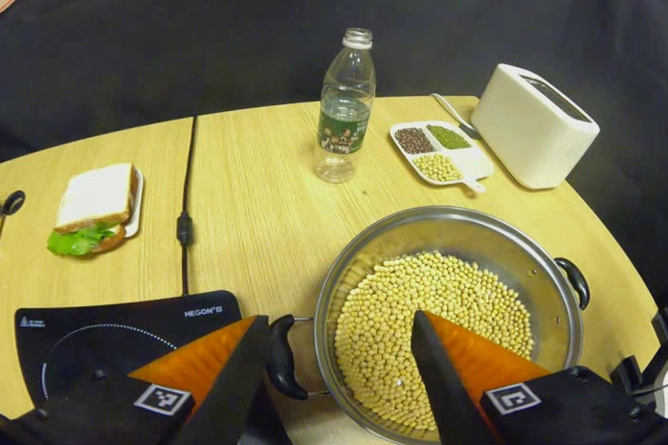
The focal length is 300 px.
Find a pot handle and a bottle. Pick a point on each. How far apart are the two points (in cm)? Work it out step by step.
Pot handle: pixel (567, 266), depth ≈ 28.4 cm
Bottle: pixel (346, 99), depth ≈ 31.4 cm
Offset across the image ≈ 35.2 cm
Depth offset = 31.4 - 28.4 = 3.0 cm
Straight-line distance = √(offset across the image² + depth offset²) = √(35.2² + 3.0²) = 35.3 cm
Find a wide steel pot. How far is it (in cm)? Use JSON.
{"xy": [461, 233], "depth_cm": 31.0}
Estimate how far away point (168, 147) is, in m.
0.417
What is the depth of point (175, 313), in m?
0.211
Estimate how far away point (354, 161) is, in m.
0.385
